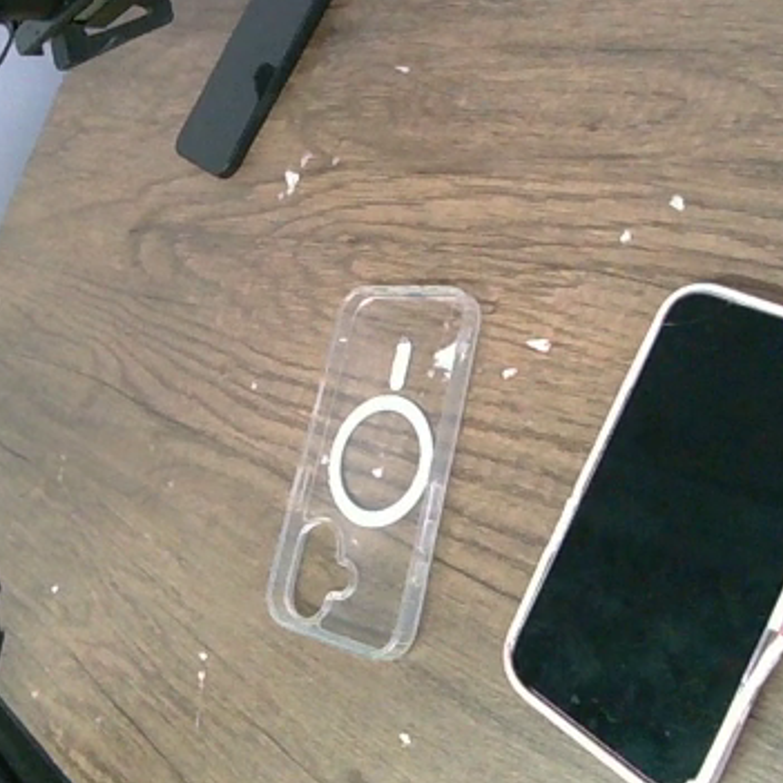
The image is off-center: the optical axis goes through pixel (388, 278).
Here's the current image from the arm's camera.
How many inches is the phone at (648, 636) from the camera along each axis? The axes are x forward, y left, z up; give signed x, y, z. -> (10.6, -3.2, -4.4)
